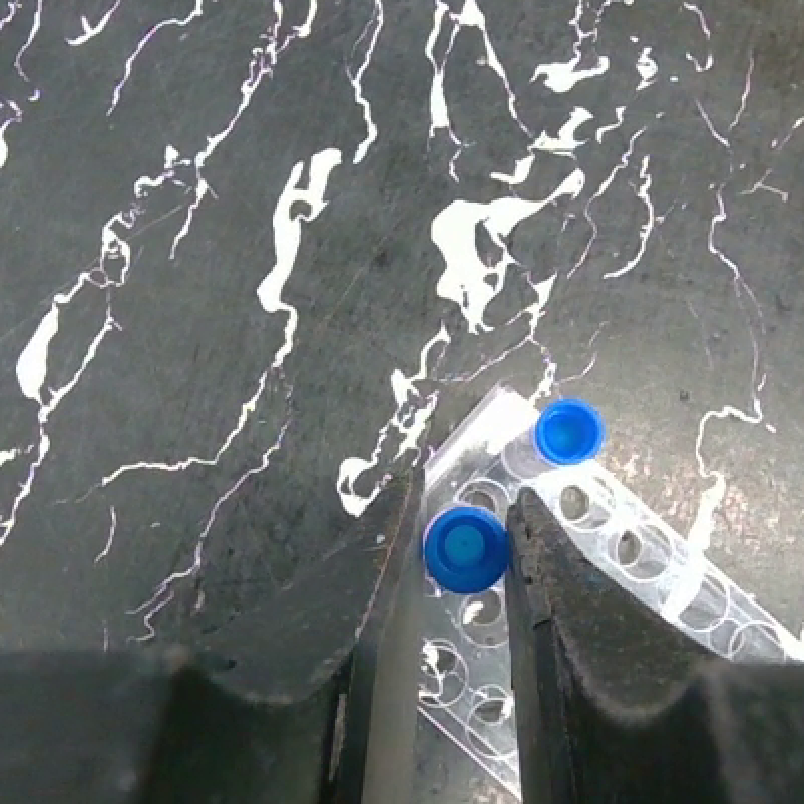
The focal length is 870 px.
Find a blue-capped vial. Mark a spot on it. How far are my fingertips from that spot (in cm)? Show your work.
Where the fingertips would meet: at (464, 507), depth ≈ 14.9 cm
Blue-capped vial: at (466, 544), depth ≈ 14.0 cm
Forward = object depth - fingertip depth = 14.0 - 14.9 = -0.9 cm
Right of the fingertips ≈ 0.0 cm
Down from the fingertips ≈ 0.5 cm
Total distance = sqrt(forward^2 + right^2 + down^2) = sqrt((-0.9)^2 + 0.0^2 + 0.5^2) = 1.0 cm
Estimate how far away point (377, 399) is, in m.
0.253
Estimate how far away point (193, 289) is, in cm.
25.3
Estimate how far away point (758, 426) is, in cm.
25.6
